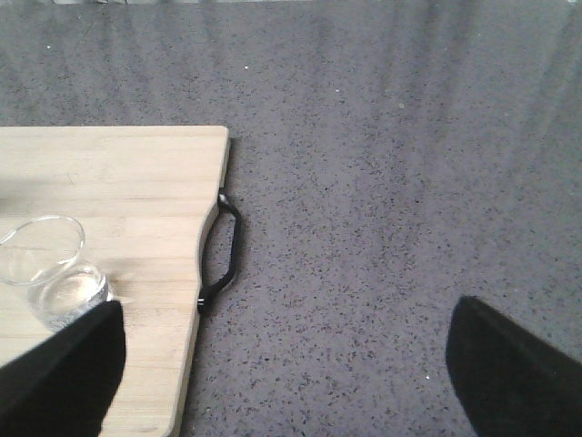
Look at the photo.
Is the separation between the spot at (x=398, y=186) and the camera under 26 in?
yes
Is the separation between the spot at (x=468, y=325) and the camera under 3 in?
no
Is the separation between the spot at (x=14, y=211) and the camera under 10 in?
no
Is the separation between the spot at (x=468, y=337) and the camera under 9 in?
yes
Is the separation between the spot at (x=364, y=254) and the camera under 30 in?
yes
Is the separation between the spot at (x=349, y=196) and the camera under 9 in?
no
